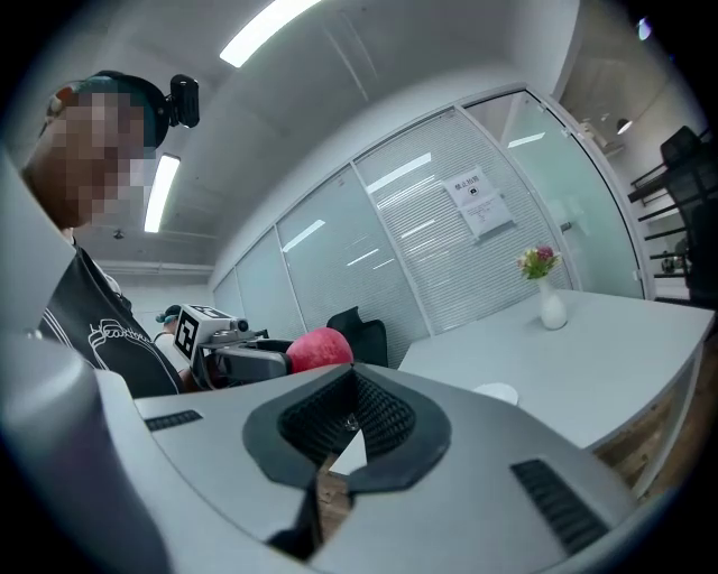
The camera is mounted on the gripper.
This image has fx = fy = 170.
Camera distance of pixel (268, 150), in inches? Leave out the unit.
76.8
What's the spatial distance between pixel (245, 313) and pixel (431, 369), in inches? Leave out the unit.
96.8
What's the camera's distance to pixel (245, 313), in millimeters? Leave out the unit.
2167
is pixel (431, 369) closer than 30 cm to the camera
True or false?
False
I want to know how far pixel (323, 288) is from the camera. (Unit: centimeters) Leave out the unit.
155.3
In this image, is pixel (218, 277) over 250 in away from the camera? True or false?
False
